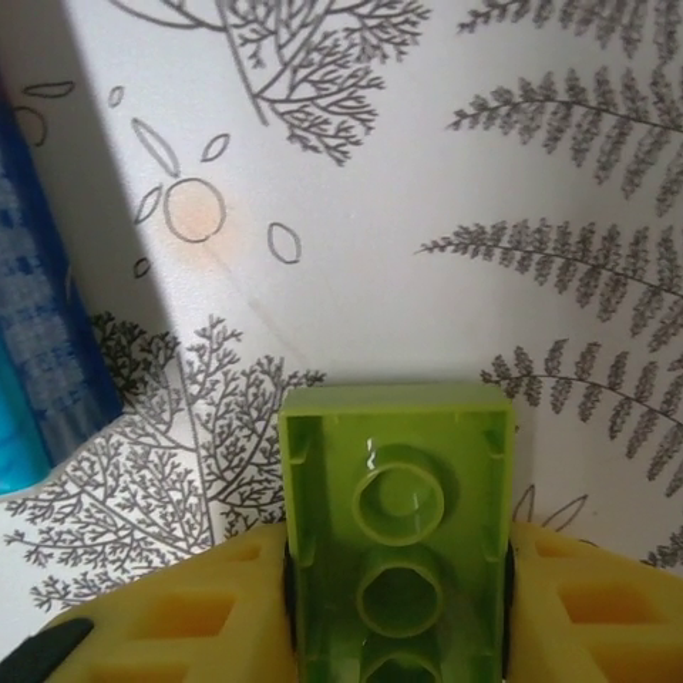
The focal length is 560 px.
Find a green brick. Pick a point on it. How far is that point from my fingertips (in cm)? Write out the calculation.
Where the fingertips would meet: pixel (398, 552), depth ≈ 9.3 cm
Green brick: pixel (397, 468), depth ≈ 7.9 cm
Ahead = object depth - fingertip depth = 7.9 - 9.3 = -1.4 cm
Right of the fingertips ≈ 0.0 cm
Down from the fingertips ≈ -1.7 cm
Distance = √(ahead² + right² + down²) = √((-1.4)² + 0.0² + (-1.7)²) = 2.2 cm
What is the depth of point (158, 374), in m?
0.086
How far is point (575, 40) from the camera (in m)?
0.077
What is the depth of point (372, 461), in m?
0.081
